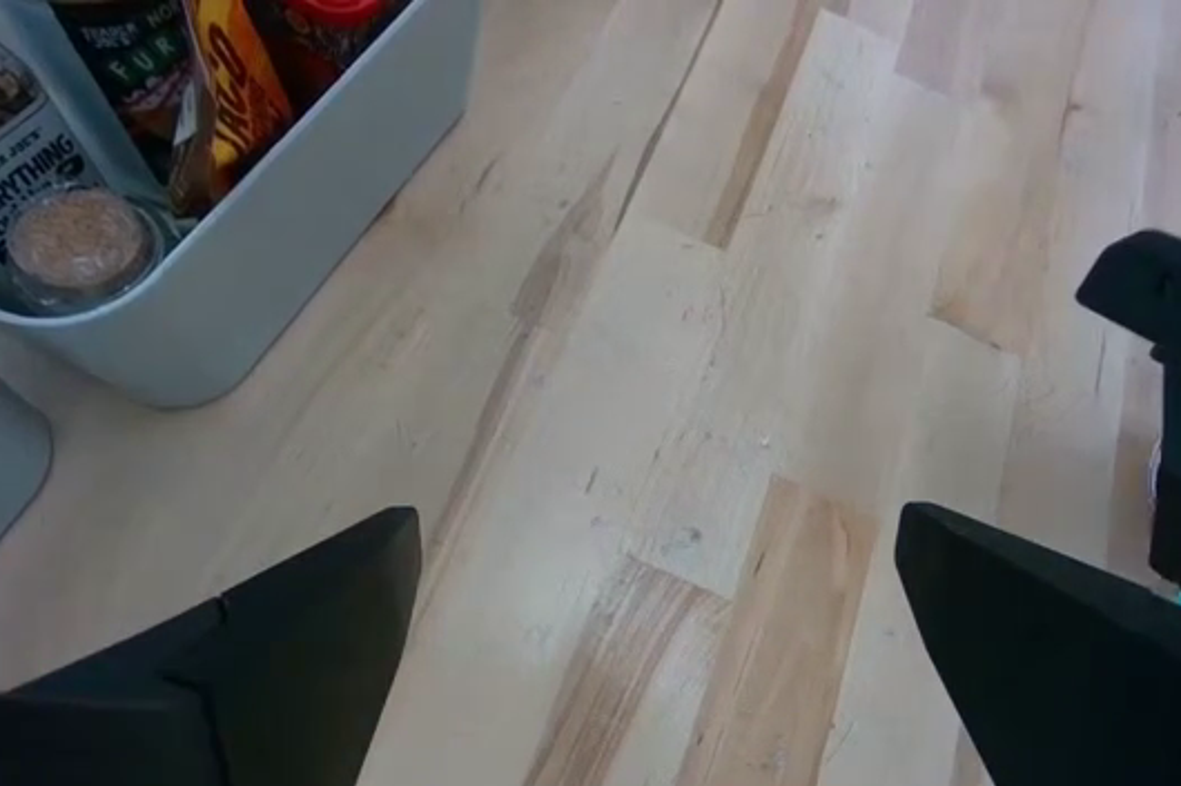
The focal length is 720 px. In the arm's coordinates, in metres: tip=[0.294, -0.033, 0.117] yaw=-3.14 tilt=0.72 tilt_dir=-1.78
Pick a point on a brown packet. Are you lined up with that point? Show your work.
Brown packet: at (237, 114)
Spot straight below the gripper: (556, 606)
Offset right in the image ≈ -0.095 m
Offset up in the image ≈ 0.114 m
Image right, in the arm's axes = (cos(yaw), sin(yaw)) = (cos(-3.14), sin(-3.14)) = (-1.000, -0.002)
Image up, in the arm's axes = (-sin(yaw), cos(yaw)) = (0.002, -1.000)
Move = offset right · image right + offset up · image up = -0.095 · (-1.000, -0.002) + 0.114 · (0.002, -1.000) = (0.095, -0.114) m
New position = tip + move = (0.294, -0.033) + (0.095, -0.114) = (0.389, -0.147) m
Distance to move = √(0.095² + (-0.114)²) = 0.148 m
Lined up (within 0.02 m)? 0.148 ≥ 0.02, so no
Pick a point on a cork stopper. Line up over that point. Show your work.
Cork stopper: at (83, 237)
Spot straight below the gripper: (556, 606)
Offset right in the image ≈ -0.130 m
Offset up in the image ≈ 0.083 m
Image right, in the arm's axes = (cos(yaw), sin(yaw)) = (cos(-3.14), sin(-3.14)) = (-1.000, -0.002)
Image up, in the arm's axes = (-sin(yaw), cos(yaw)) = (0.002, -1.000)
Move = offset right · image right + offset up · image up = -0.130 · (-1.000, -0.002) + 0.083 · (0.002, -1.000) = (0.130, -0.083) m
New position = tip + move = (0.294, -0.033) + (0.130, -0.083) = (0.424, -0.116) m
Distance to move = √(0.130² + (-0.083)²) = 0.154 m
Lined up already (within 0.02 m)? 0.154 ≥ 0.02, so no
